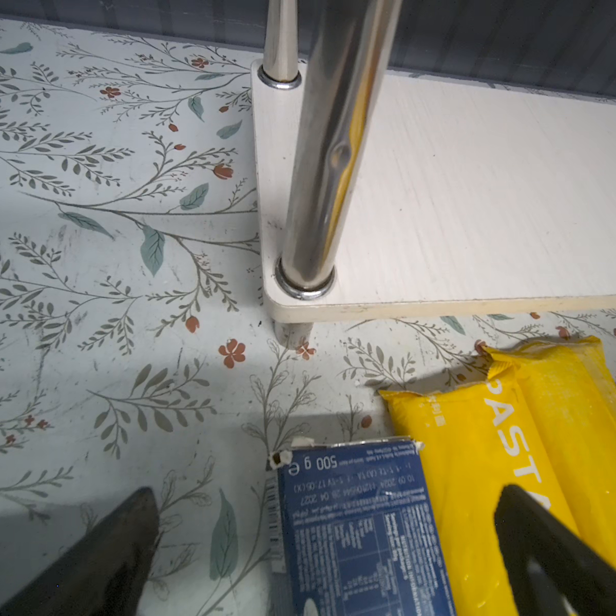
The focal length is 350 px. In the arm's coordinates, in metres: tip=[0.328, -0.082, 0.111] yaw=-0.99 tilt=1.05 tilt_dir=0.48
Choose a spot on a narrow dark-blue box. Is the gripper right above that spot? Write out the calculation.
Narrow dark-blue box: at (355, 540)
Where the gripper would land: (299, 517)
Offset right in the picture ≈ 0.025 m
Offset up in the picture ≈ -0.008 m
Picture right, in the arm's axes = (cos(yaw), sin(yaw)) = (cos(-0.99), sin(-0.99)) = (0.549, -0.836)
Picture up, in the arm's axes = (-sin(yaw), cos(yaw)) = (0.836, 0.549)
Move = offset right * picture right + offset up * picture up = 0.025 * (0.549, -0.836) + (-0.008) * (0.836, 0.549) = (0.007, -0.025) m
New position = tip + move = (0.328, -0.082) + (0.007, -0.025) = (0.335, -0.107) m
Distance to move = sqrt(0.007^2 + (-0.025)^2) = 0.026 m
Lined up (within 0.02 m)? 0.026 >= 0.02, so no
